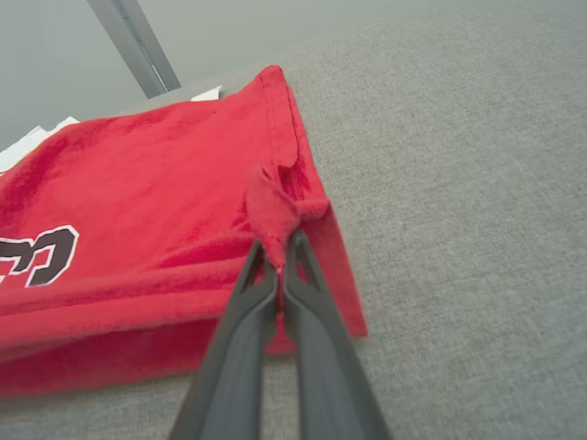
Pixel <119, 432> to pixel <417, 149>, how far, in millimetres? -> I'd say 195 mm.
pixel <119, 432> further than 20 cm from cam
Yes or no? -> No.
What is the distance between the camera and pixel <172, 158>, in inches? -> I'd say 8.7 in.
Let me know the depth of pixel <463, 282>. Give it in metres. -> I'd estimate 0.144 m.
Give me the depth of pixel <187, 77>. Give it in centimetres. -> About 63.4 cm.
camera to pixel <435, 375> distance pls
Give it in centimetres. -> Depth: 12.6 cm.
